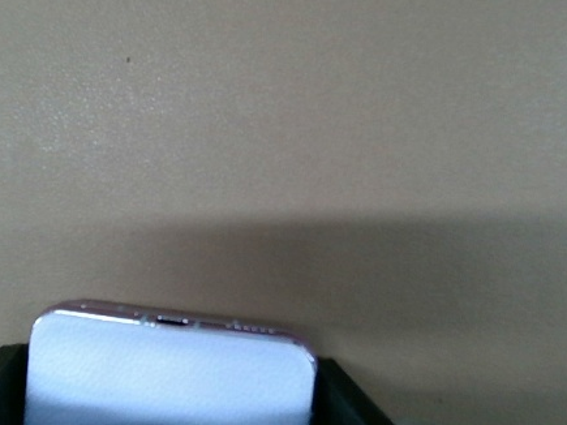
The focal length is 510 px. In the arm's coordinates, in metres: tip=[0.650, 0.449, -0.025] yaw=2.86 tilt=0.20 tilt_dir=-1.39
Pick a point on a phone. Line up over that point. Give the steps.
Phone: at (170, 412)
Spot straight below the gripper: (176, 362)
Gap right in the image ≈ 0.004 m
Gap up in the image ≈ -0.002 m
Image right, in the arm's axes = (cos(yaw), sin(yaw)) = (cos(2.86), sin(2.86)) = (-0.961, 0.278)
Image up, in the arm's axes = (-sin(yaw), cos(yaw)) = (-0.278, -0.961)
Move = gap right × image right + gap up × image up = 0.004 × (-0.961, 0.278) + (-0.002) × (-0.278, -0.961) = (-0.003, 0.003) m
Goal = tip + move = (0.650, 0.449) + (-0.003, 0.003) = (0.647, 0.452) m
Distance to move = √((-0.003)² + 0.003²) = 0.004 m
Already lined up (within 0.02 m)? 0.004 < 0.02, so yes
